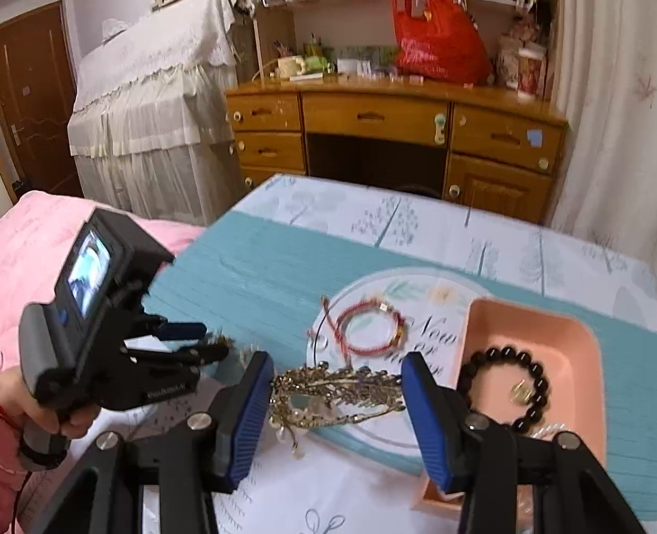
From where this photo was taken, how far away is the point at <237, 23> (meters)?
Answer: 1.039 meters.
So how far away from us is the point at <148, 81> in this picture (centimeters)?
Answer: Somewhere near 116.4 centimeters.
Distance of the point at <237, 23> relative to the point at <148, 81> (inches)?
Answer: They're about 19.6 inches apart.
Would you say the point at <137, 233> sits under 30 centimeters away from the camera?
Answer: yes
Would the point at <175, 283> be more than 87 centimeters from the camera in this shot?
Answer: no
